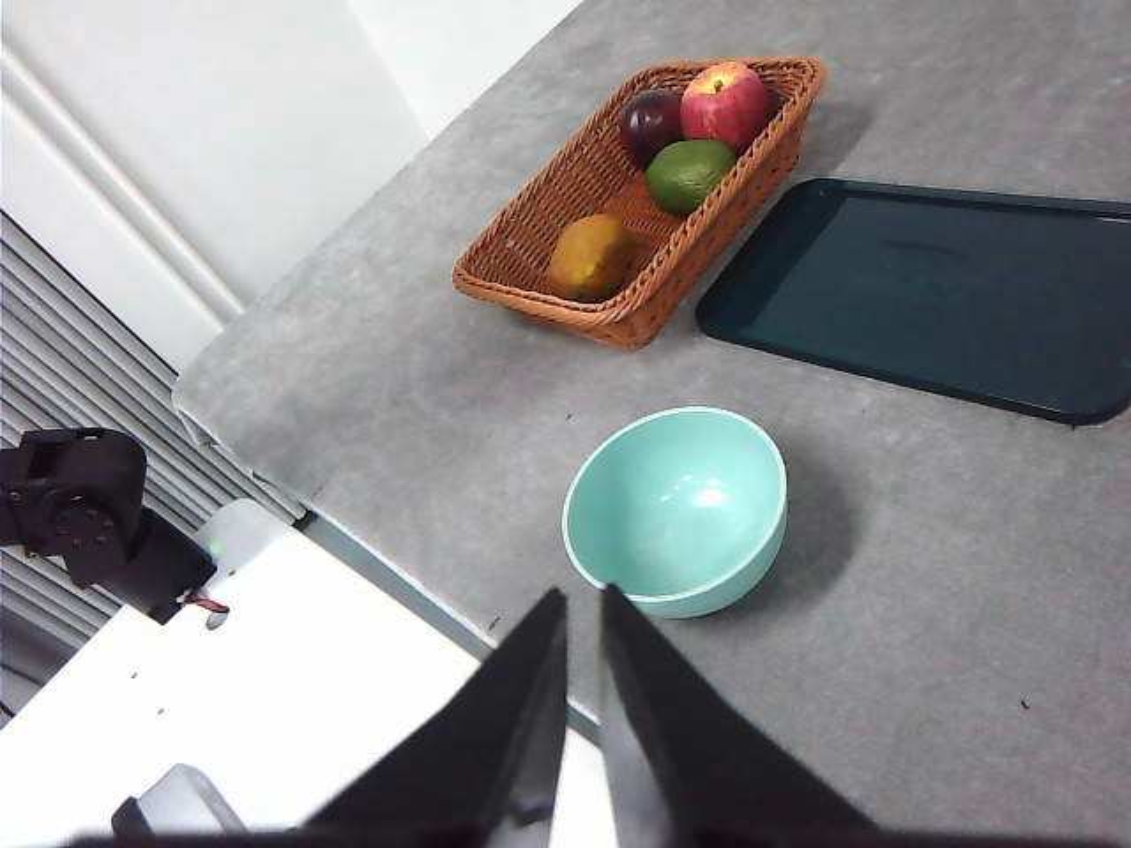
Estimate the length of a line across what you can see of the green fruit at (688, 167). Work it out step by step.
Actual size ≈ 6.2 cm
Edge pixels: (657, 204), (713, 140)
Size in pixels = √((713 − 657)² + (204 − 140)²) = 85 px
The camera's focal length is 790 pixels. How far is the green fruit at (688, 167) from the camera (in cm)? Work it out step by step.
Depth = focal length × actual size ÷ size in pixels = 790 × 6.2 ÷ 85 = 57.6 cm
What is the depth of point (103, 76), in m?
1.271
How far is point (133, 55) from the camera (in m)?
1.289
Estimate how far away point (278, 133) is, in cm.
148.3
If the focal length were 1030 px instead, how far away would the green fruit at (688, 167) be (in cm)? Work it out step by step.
Depth = focal length × actual size ÷ size in pixels = 1030 × 6.2 ÷ 85 = 75.1 cm
